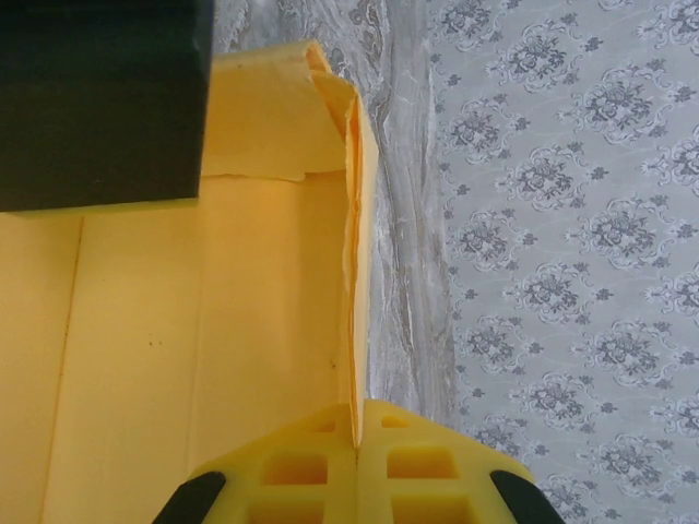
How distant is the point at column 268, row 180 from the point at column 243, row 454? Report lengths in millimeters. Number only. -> 93
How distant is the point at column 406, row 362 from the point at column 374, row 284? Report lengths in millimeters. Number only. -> 88
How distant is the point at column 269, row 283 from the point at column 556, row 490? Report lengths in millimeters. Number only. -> 476
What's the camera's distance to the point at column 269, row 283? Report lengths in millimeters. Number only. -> 139
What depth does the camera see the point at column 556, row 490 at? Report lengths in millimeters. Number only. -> 462
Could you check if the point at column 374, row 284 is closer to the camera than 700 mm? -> Yes.
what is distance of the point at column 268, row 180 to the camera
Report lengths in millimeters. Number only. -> 141
